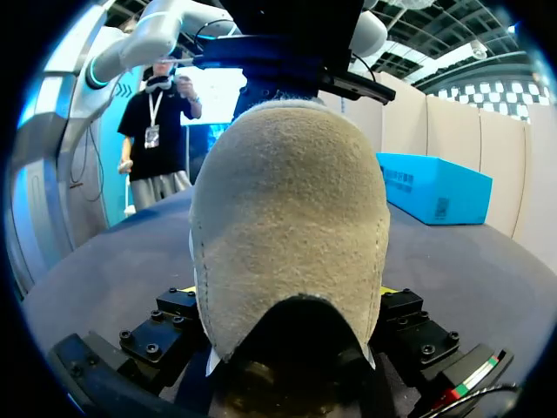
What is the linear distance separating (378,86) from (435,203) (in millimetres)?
324

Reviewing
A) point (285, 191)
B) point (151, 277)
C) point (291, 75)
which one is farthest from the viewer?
point (151, 277)

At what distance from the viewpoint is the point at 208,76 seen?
1.278m

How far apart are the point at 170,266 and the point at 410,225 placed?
39.0 centimetres

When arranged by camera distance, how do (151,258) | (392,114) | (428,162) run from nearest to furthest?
1. (151,258)
2. (428,162)
3. (392,114)

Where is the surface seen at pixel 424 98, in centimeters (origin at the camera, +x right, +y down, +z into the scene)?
(162.7, -140.8, 144.7)

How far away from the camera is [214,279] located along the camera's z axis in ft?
0.171

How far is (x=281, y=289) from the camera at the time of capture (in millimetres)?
49

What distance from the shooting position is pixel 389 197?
1.526ft

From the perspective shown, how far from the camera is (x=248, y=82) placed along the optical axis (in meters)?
0.084

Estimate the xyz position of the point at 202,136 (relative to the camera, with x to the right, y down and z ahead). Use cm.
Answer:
(-94.4, -83.4, 166.8)

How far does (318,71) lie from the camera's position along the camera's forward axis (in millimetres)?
75

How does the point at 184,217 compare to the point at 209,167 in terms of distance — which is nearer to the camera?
the point at 209,167

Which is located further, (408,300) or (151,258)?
(151,258)

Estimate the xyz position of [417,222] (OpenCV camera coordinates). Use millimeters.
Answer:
(266, 17, 319)

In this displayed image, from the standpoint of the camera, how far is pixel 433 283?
143 mm

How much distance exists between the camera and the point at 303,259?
1.99 inches

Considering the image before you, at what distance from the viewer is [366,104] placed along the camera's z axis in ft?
4.811

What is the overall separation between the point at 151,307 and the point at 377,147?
1898mm

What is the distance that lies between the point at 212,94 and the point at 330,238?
6.331 feet

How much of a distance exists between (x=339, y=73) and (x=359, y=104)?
6.091ft

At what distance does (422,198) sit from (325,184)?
38.3cm

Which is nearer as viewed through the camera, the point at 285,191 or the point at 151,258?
the point at 285,191
